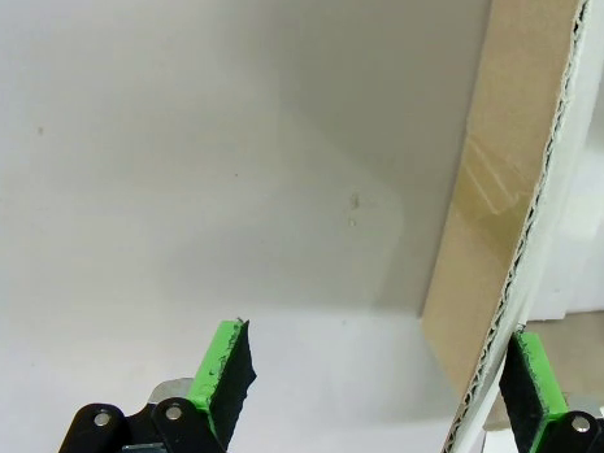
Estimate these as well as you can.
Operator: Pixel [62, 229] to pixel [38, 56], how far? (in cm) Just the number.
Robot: 10.5
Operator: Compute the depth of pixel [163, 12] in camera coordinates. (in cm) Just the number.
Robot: 22.2
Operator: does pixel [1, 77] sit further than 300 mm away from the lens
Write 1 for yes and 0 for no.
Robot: 0
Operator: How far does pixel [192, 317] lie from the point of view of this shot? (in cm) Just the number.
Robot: 30.6
